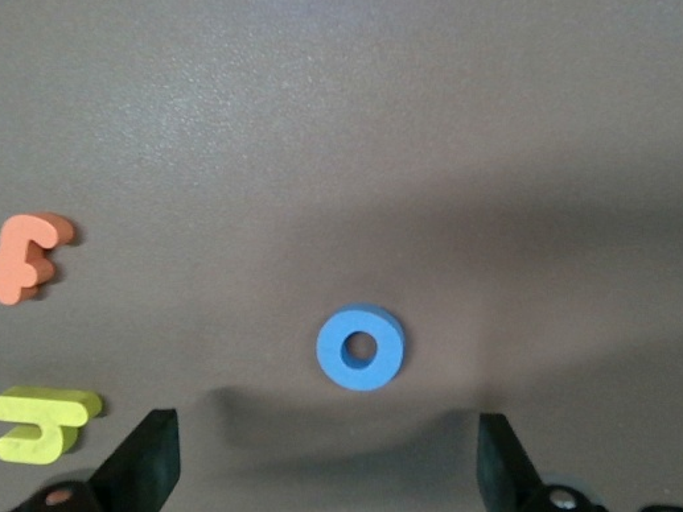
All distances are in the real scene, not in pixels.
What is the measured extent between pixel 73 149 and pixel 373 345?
0.360ft

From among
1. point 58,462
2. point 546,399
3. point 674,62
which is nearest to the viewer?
point 674,62

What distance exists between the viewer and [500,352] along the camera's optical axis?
150 mm

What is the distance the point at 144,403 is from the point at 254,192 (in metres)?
0.080

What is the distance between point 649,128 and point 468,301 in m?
0.068

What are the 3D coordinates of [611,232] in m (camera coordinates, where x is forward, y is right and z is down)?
(0.139, 0.075, -0.006)

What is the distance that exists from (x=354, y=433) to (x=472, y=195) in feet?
0.269

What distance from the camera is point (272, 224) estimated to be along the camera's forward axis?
154 millimetres

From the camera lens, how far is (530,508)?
102 mm

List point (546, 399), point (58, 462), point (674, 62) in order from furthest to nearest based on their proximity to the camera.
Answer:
point (58, 462) → point (546, 399) → point (674, 62)

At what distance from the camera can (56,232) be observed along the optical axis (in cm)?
15.7

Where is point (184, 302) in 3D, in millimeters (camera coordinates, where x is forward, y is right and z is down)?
(163, -49, 15)

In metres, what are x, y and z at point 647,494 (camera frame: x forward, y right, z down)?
(0.150, 0.092, 0.072)

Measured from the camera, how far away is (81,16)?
15.1 cm

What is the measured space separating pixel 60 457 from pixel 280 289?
0.328 ft

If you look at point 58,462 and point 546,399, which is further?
point 58,462

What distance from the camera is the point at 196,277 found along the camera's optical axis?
0.160m

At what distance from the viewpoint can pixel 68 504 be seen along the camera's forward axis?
0.355 feet

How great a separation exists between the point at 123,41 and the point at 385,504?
0.163 metres

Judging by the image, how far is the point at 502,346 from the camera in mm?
149

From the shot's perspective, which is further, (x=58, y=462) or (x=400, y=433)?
(x=58, y=462)

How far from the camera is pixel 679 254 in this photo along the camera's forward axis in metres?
0.137
